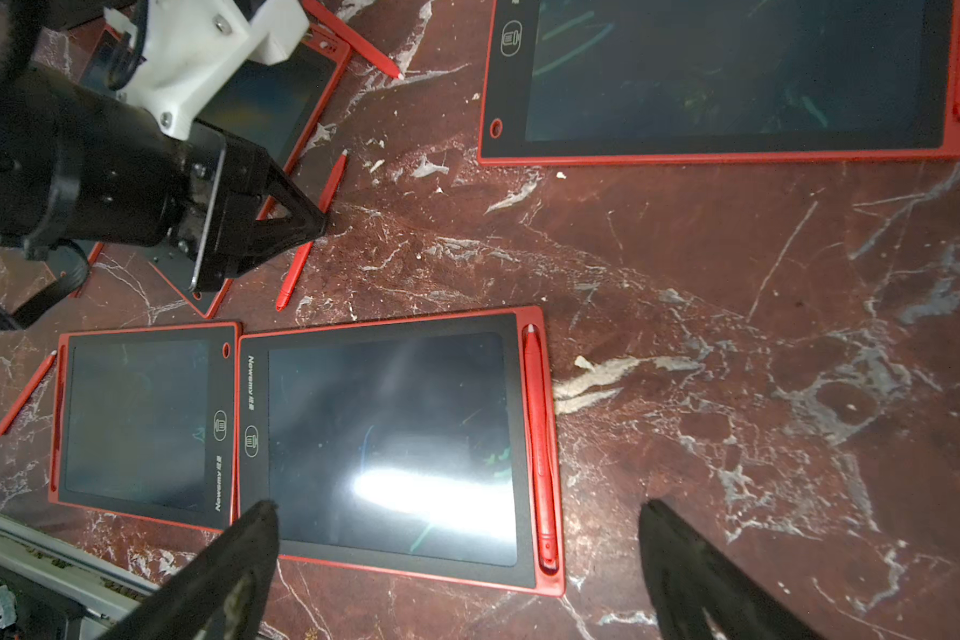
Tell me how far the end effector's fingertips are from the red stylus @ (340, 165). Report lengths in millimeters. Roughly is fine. about 235 mm
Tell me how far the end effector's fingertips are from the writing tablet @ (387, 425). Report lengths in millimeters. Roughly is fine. about 142 mm
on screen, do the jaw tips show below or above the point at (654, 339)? below
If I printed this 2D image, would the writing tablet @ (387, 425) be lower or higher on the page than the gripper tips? higher
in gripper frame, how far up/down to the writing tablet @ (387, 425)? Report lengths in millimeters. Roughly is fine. down: 74 mm
